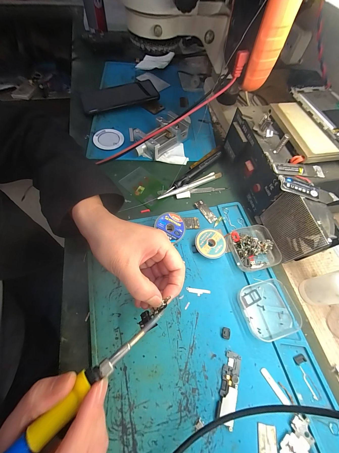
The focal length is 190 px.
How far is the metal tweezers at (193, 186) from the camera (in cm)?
33.1
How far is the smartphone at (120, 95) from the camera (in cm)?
43.0
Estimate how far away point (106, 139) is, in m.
0.369
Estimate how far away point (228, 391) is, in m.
0.201
